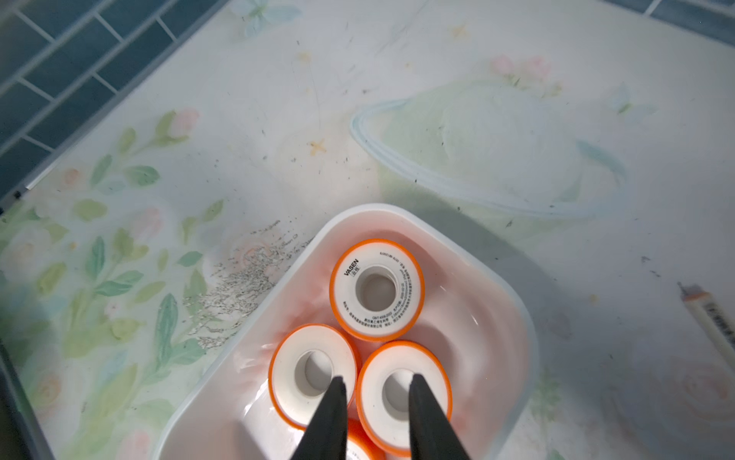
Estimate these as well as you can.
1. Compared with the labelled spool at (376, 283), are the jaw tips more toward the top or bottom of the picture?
bottom
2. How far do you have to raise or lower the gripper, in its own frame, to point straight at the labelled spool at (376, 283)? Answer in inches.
1.7 in down
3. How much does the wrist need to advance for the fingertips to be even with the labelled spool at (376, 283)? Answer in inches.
4.7 in
